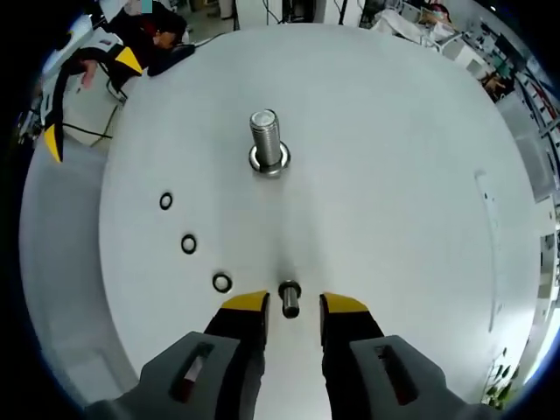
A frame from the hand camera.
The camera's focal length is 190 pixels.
[INFO] camera proximity the point at (293, 360) vs the point at (362, 96): the point at (293, 360)
[INFO] far object the point at (363, 87) vs the point at (229, 183): the point at (363, 87)
[INFO] camera range to the point at (325, 185): 16.9 centimeters
[INFO] the point at (188, 122) depth: 18.9 centimeters
[INFO] the point at (348, 191) z-depth: 16.8 centimeters
